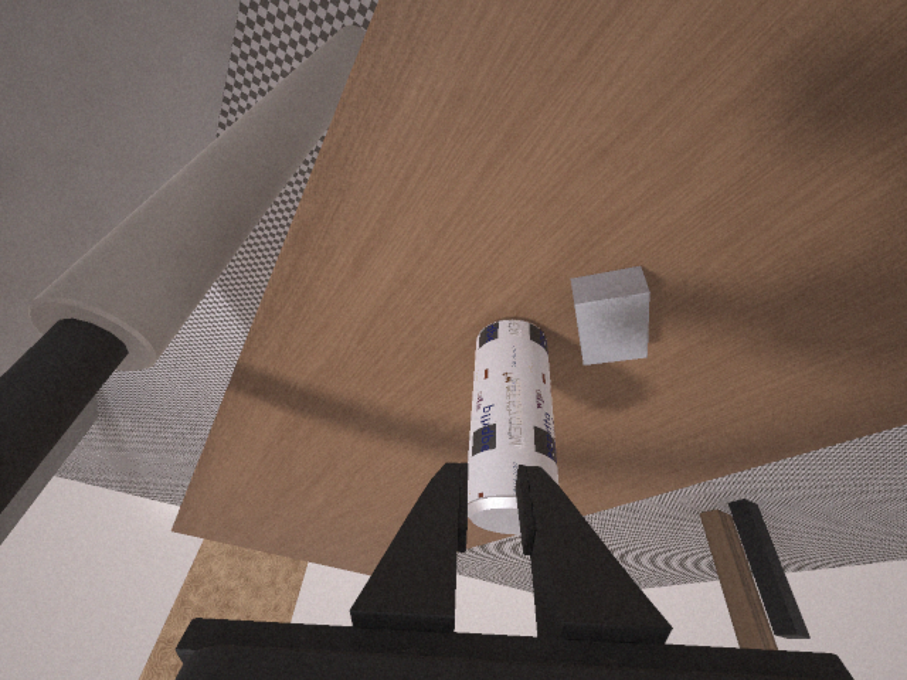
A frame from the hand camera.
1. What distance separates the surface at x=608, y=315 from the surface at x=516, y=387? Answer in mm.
about 72 mm
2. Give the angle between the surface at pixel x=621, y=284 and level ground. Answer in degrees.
about 90 deg
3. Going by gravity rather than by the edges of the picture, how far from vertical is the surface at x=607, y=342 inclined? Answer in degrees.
about 90 deg
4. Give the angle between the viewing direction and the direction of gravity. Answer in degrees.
about 49 deg
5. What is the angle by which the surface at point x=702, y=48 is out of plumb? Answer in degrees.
about 90 deg
